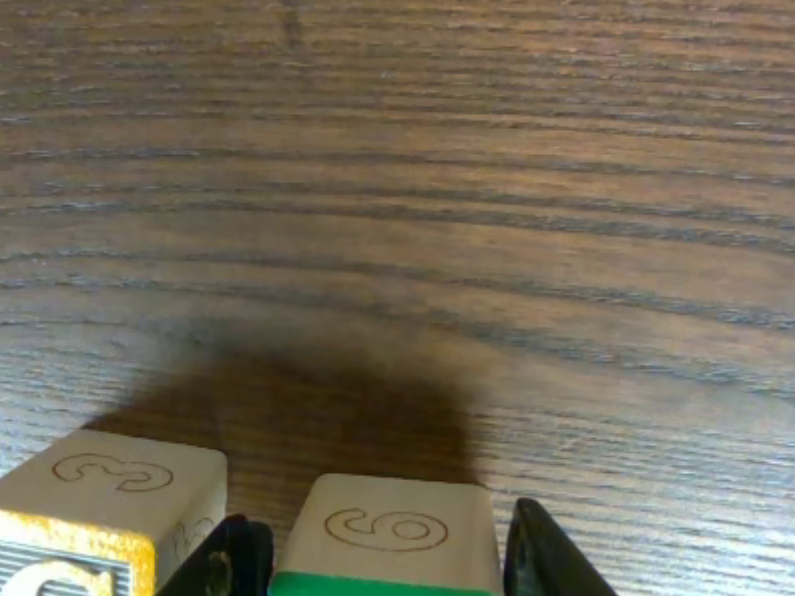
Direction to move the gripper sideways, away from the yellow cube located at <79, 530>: right.
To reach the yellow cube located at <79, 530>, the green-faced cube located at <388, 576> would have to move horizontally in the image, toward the left.
